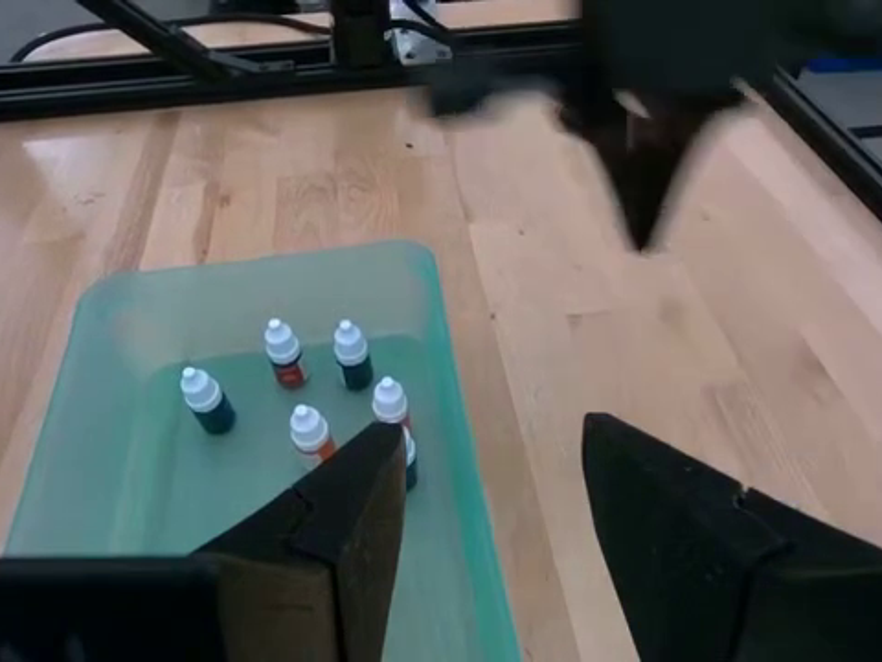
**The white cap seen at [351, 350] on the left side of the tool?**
yes

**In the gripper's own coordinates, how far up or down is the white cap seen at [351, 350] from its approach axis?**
The gripper should go 2.6 inches down.

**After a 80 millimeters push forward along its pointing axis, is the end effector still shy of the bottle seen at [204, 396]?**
yes

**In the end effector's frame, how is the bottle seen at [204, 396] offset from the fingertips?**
Move 5.1 inches left, 3.2 inches down and 6.9 inches forward.

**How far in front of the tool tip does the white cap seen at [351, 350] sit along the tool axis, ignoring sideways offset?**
About 8.0 inches.

